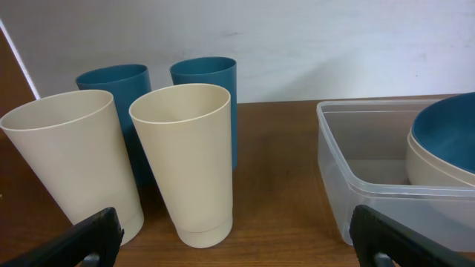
State the lateral offset of the container near (365,126) with respect to the gripper tips.
[1] 192 mm right
[2] 192 mm left
Answer:
[1] 192 mm right
Does the blue bowl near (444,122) appear on the right-hand side relative to the gripper?
[1] Yes
[2] No
Answer:
[1] Yes
How far in the gripper's pointing direction does the blue bowl lie beyond the fingertips?
[1] 233 mm
[2] 463 mm
Answer:
[1] 233 mm
Distance of the container near (365,126) from the lens?
[1] 208 mm
[2] 362 mm
Answer:
[2] 362 mm
